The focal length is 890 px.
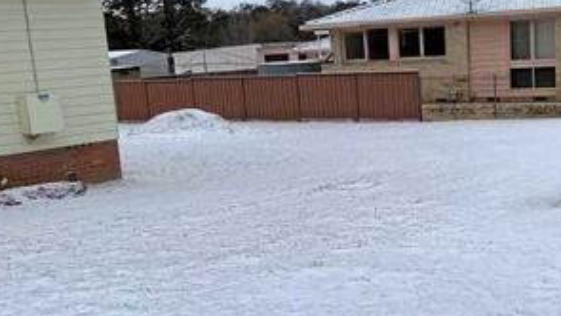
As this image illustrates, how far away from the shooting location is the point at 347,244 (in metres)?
8.69

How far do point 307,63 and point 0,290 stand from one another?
2787 cm

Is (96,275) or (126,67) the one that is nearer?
(96,275)

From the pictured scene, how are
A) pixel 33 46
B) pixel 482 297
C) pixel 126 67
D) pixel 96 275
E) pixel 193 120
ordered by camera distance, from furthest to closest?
pixel 126 67 → pixel 193 120 → pixel 33 46 → pixel 96 275 → pixel 482 297

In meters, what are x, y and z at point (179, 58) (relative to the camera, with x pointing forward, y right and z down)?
(40.89, -4.37, -4.41)

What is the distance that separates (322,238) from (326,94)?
1514cm

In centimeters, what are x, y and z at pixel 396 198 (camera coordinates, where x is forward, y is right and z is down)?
(1114, 146, 51)

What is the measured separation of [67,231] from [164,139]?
36.8 feet

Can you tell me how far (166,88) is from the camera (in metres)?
27.0

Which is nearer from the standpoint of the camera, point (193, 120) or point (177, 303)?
point (177, 303)

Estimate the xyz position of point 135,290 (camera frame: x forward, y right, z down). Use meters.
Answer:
(7.63, -1.19, 1.11)

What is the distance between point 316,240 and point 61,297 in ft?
8.50

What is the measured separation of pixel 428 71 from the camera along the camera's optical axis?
25443 mm

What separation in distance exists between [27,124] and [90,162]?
1.37 metres

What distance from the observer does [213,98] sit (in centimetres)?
2630

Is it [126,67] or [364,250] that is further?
[126,67]

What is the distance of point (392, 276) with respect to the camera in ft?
23.8

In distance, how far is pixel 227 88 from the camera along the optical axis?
85.2ft

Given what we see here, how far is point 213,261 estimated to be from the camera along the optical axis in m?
8.46

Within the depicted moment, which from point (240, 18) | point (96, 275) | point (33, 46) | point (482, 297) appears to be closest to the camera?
point (482, 297)

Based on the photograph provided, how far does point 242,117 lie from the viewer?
25833mm

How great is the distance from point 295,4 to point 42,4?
2090 inches

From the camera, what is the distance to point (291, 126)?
2336 cm
